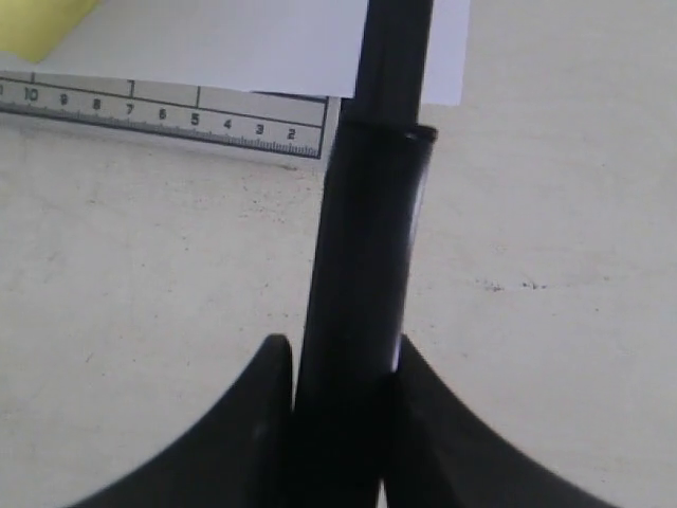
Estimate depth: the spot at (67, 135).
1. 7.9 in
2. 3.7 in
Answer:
1. 7.9 in
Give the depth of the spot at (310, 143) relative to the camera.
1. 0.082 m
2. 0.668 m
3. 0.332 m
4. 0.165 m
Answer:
4. 0.165 m
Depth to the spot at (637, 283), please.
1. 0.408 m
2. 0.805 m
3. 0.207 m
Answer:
3. 0.207 m
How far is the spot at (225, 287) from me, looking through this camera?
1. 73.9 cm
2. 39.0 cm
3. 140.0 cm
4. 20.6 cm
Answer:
4. 20.6 cm
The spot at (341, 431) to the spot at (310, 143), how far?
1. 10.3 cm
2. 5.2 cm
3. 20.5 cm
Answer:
1. 10.3 cm
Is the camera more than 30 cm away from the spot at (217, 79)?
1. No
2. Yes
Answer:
1. No
